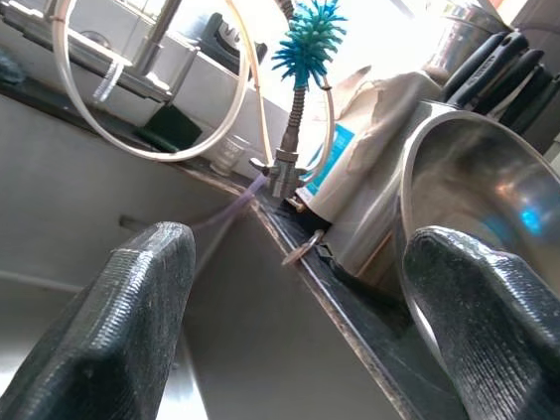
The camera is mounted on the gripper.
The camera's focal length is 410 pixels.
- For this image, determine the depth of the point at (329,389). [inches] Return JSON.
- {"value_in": 14.4}
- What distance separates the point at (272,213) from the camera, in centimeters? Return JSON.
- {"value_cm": 55.2}
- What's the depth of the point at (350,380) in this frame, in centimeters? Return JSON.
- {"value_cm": 35.2}
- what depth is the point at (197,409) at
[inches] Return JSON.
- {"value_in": 19.4}
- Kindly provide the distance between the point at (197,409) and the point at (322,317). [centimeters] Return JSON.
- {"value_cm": 22.1}
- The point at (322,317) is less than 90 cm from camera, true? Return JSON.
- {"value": true}
